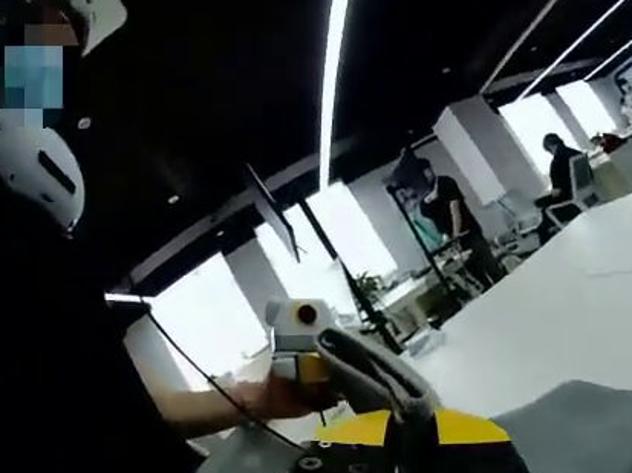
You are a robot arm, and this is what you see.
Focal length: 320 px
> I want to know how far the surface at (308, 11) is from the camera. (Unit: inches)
83.3 inches.
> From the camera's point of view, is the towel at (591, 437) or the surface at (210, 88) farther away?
The surface at (210, 88).
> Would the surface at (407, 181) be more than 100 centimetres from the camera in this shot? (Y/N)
Y.
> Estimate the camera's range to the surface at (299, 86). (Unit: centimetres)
302.8 centimetres.
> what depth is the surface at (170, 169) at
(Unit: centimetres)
322.1 centimetres.
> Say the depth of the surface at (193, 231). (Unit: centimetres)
451.8 centimetres.
